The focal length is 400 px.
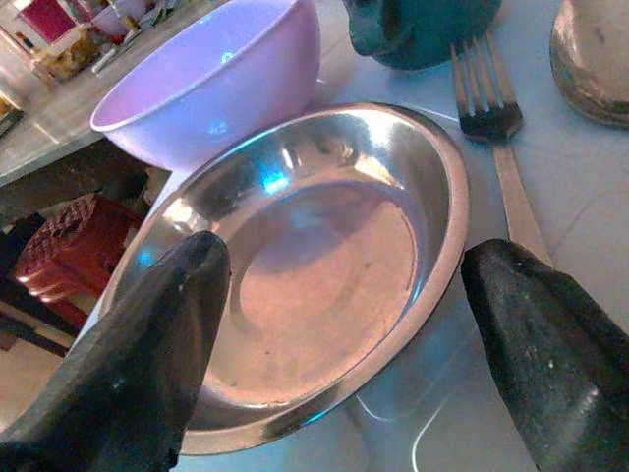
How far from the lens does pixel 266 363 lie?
0.460ft

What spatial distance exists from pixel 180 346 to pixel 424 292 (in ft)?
0.178

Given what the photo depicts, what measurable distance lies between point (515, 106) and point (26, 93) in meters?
1.054

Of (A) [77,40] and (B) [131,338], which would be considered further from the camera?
(A) [77,40]

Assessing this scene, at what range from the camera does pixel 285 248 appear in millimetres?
176

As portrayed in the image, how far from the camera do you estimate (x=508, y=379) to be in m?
0.076

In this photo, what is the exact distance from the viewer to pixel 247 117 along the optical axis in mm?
192

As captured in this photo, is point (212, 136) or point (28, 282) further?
point (28, 282)

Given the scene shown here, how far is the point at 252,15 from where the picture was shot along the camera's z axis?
0.864 ft

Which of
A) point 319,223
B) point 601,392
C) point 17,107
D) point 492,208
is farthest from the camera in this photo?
point 17,107

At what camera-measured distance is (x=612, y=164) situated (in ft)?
0.394

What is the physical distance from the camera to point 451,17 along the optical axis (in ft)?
0.616

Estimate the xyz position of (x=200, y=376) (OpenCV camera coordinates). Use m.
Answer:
(-0.024, 0.031, 0.084)

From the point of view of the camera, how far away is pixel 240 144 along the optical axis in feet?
0.629

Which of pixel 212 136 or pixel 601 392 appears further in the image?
pixel 212 136

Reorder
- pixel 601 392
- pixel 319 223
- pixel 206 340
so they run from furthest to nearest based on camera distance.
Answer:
pixel 319 223
pixel 206 340
pixel 601 392

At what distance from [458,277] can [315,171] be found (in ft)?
0.282

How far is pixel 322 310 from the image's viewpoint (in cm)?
14.4

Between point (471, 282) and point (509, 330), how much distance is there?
2.2 cm

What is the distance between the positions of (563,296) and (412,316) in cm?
3.1

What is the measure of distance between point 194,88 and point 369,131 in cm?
7.9

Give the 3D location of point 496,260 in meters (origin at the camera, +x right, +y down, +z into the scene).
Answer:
(0.039, 0.006, 0.083)

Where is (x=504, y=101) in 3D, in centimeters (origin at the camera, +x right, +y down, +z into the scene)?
(7.7, -5.2, 15.7)
